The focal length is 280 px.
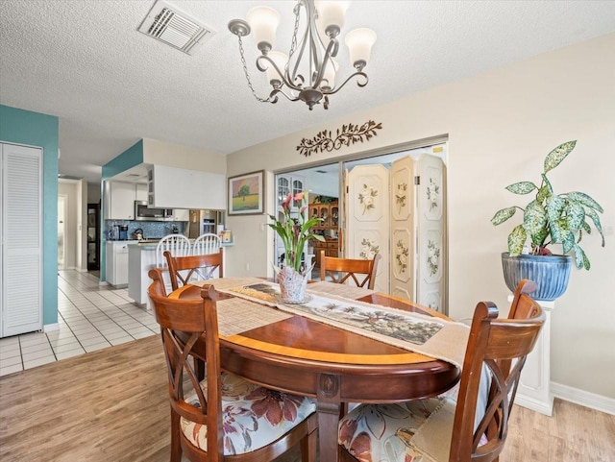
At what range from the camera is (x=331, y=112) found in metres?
3.16

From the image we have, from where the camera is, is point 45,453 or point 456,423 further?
point 45,453

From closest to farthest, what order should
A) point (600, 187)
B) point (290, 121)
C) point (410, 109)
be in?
point (600, 187) < point (410, 109) < point (290, 121)

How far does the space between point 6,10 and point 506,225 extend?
11.6ft

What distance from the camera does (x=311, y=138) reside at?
11.9 ft

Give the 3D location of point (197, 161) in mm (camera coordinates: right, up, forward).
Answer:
(-1822, 1146, 4691)

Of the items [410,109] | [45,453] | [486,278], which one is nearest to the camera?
[45,453]

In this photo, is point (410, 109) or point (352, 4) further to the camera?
point (410, 109)

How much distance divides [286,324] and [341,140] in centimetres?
263

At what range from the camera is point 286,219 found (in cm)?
144

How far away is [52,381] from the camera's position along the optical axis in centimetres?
210

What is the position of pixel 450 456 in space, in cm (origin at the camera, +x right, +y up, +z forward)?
(37, -59, 74)

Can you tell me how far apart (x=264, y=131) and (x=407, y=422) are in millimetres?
3577

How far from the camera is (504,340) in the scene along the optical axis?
681 mm

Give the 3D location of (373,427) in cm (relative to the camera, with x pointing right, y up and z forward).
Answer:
(22, -67, 97)

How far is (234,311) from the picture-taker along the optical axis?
4.30ft

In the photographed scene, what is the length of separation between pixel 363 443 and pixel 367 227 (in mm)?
2383

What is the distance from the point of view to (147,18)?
171 cm

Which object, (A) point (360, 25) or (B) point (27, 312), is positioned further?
(B) point (27, 312)

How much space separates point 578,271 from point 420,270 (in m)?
1.07

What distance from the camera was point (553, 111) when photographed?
6.60ft

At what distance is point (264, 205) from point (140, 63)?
236 cm

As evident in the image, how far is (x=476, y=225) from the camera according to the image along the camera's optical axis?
2.34 m
